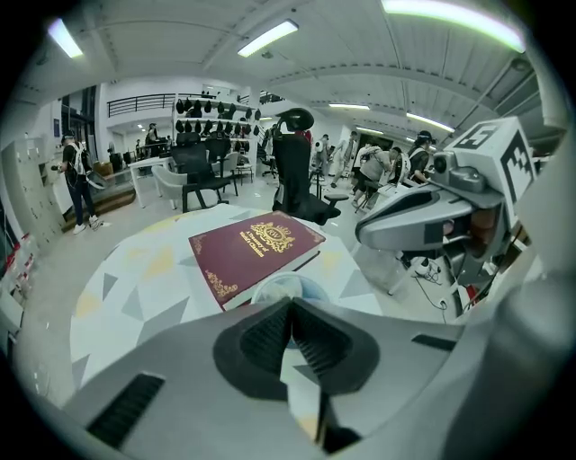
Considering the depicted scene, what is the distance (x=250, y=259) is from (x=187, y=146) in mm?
2167

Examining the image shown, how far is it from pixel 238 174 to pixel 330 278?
3.695 m

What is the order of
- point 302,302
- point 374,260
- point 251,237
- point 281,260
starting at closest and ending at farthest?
point 302,302
point 281,260
point 251,237
point 374,260

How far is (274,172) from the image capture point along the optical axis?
3.928 metres

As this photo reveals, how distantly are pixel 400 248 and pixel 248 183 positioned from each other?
10.835 feet

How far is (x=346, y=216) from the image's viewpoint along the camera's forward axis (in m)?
2.323

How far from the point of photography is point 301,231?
285 millimetres

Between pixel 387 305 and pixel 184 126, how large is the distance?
4092 mm

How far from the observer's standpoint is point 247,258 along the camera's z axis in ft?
0.667

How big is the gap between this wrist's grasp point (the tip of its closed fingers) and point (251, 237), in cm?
16.1

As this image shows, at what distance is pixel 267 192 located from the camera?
8.892ft

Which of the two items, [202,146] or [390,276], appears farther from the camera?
[202,146]

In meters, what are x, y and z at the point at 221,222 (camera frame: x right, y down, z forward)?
(-0.184, -0.026, 0.355)

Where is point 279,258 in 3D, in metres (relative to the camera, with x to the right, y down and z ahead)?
(-0.014, 0.043, 0.214)

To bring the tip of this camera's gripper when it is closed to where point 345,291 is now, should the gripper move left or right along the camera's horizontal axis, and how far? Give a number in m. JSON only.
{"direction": "right", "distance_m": 0.093}

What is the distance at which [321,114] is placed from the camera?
3.966 meters

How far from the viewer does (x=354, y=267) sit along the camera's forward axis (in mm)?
268

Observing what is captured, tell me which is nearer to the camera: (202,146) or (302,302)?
(302,302)

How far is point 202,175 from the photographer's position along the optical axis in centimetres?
161.9

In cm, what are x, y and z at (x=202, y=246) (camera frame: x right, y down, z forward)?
(-14.4, 2.6, 20.7)

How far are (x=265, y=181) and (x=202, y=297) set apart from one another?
138.29 inches

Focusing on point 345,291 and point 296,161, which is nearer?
point 345,291

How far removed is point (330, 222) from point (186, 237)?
201.2 centimetres

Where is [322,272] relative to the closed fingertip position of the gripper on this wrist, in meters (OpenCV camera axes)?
(0.059, 0.026, 0.140)

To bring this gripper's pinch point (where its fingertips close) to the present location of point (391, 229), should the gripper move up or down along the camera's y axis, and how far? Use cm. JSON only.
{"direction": "up", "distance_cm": 5.5}

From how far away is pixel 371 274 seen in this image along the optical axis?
134.6 cm

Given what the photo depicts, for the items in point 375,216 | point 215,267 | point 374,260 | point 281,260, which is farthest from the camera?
point 374,260
